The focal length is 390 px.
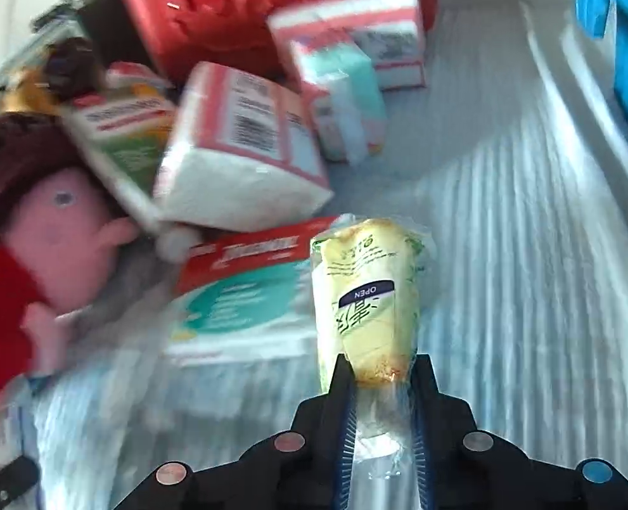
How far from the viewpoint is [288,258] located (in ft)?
0.669

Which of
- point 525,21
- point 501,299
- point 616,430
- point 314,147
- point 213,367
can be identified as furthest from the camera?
point 525,21

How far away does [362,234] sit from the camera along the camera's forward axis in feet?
0.429

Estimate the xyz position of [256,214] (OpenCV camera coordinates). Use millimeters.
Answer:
(-32, -22, 216)

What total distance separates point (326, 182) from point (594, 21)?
20.0cm

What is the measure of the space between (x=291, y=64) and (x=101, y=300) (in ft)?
0.751

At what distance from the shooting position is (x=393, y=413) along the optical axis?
0.330ft

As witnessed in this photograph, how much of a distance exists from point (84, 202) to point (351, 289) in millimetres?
217

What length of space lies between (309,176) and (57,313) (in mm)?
197

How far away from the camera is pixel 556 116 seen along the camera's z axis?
0.230 meters

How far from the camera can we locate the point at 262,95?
0.245 metres

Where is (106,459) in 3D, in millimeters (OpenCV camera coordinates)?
(-128, 116, 184)

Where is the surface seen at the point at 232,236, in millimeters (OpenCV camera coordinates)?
(-48, -11, 226)

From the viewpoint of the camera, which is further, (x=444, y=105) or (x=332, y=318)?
(x=444, y=105)

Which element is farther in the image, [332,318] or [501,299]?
[501,299]

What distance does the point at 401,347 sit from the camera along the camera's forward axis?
0.107m

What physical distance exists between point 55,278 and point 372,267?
0.220m

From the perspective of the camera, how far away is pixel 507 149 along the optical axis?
229 millimetres

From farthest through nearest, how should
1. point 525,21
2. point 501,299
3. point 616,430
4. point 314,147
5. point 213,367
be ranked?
point 525,21, point 314,147, point 213,367, point 501,299, point 616,430

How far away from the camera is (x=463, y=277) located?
0.607 feet

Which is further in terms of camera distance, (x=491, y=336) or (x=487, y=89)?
(x=487, y=89)

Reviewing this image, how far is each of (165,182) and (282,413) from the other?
12.9cm

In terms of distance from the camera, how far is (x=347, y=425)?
8.6cm
